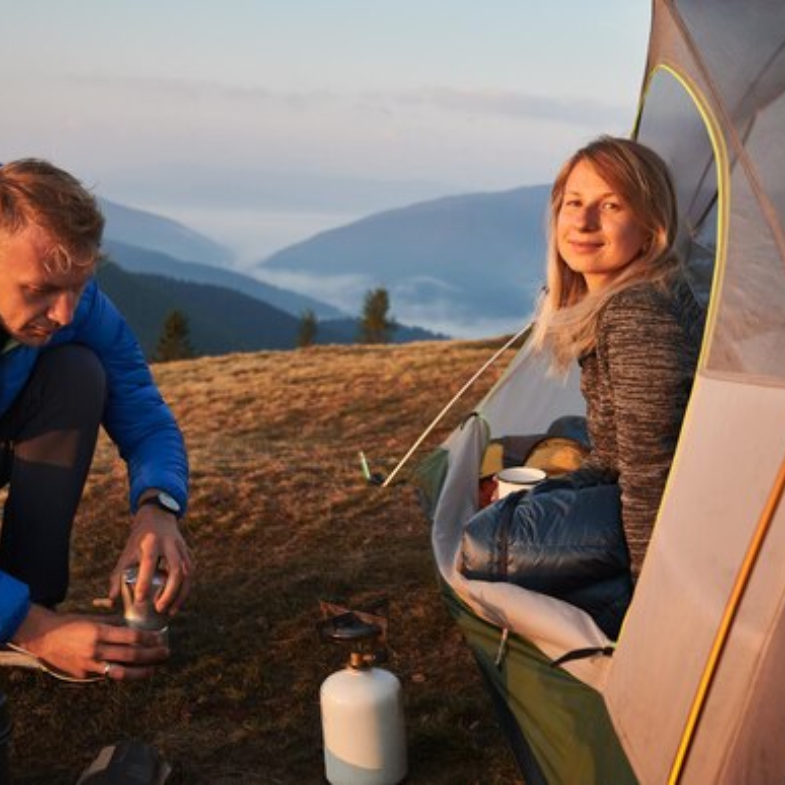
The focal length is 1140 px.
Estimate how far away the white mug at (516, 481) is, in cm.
420.7
